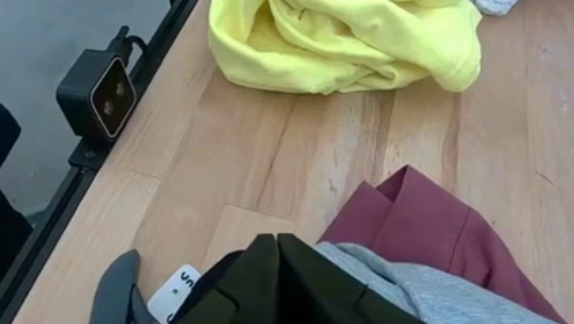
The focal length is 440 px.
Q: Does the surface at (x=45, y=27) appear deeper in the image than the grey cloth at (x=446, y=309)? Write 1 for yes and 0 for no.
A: 1
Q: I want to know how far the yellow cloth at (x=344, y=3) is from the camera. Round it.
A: The camera is 29 cm from the yellow cloth at (x=344, y=3).
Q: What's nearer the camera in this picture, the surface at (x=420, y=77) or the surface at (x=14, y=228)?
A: Closer: the surface at (x=420, y=77)
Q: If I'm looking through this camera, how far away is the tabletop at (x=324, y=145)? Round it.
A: It's about 31 cm away.
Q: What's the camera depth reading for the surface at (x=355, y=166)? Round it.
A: Close to 31 cm.
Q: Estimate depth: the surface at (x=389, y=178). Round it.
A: 30 cm.
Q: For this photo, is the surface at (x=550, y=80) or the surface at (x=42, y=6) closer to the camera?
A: Closer: the surface at (x=550, y=80)
